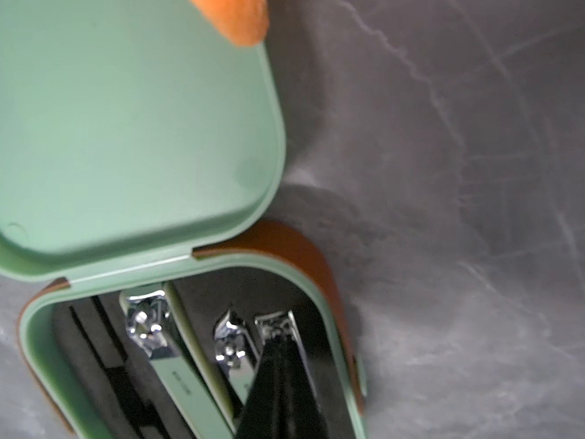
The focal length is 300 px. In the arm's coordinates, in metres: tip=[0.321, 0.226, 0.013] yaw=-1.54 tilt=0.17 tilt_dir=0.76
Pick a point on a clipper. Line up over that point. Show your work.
Clipper: at (237, 343)
Going straight down, the gripper lands at: (267, 352)
Offset right in the image ≈ -0.009 m
Offset up in the image ≈ 0.004 m
Image right, in the arm's axes = (cos(yaw), sin(yaw)) = (cos(-1.54), sin(-1.54)) = (0.031, -1.000)
Image up, in the arm's axes = (-sin(yaw), cos(yaw)) = (1.000, 0.031)
Move = offset right × image right + offset up × image up = -0.009 × (0.031, -1.000) + 0.004 × (1.000, 0.031) = (0.004, 0.009) m
New position = tip + move = (0.321, 0.226) + (0.004, 0.009) = (0.325, 0.235) m
Length of the move = √(0.004² + 0.009²) = 0.010 m
Lined up already (within 0.02 m)? 0.010 < 0.02, so yes
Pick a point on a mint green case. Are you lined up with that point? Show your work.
Mint green case: at (36, 343)
Going straight down, the gripper lands at: (267, 352)
Offset right in the image ≈ -0.075 m
Offset up in the image ≈ 0.002 m
Image right, in the arm's axes = (cos(yaw), sin(yaw)) = (cos(-1.54), sin(-1.54)) = (0.031, -1.000)
Image up, in the arm's axes = (-sin(yaw), cos(yaw)) = (1.000, 0.031)
Move = offset right × image right + offset up × image up = -0.075 × (0.031, -1.000) + 0.002 × (1.000, 0.031) = (0.000, 0.075) m
New position = tip + move = (0.321, 0.226) + (0.000, 0.075) = (0.321, 0.301) m
Length of the move = √(0.000² + 0.075²) = 0.075 m
Lined up (within 0.02 m)? 0.075 ≥ 0.02, so no
